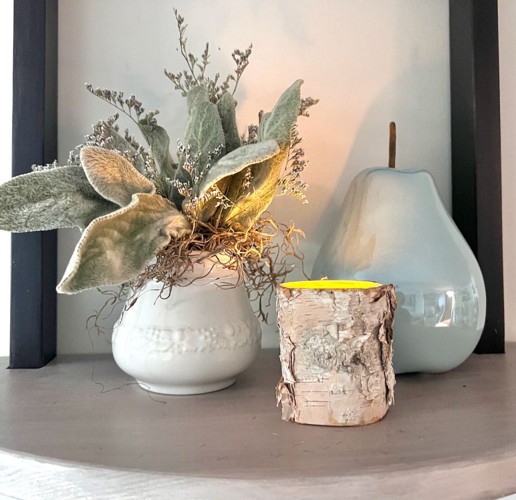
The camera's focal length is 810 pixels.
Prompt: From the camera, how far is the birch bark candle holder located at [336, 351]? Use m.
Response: 0.50 m

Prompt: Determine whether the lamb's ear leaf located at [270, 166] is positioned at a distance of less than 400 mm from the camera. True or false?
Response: False

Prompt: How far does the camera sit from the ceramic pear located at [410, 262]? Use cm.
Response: 59 cm

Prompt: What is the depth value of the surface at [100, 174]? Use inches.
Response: 20 in

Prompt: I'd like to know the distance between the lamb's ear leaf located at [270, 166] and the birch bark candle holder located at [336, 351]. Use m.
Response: 0.14 m

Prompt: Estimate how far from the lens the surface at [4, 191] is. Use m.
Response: 0.52 m

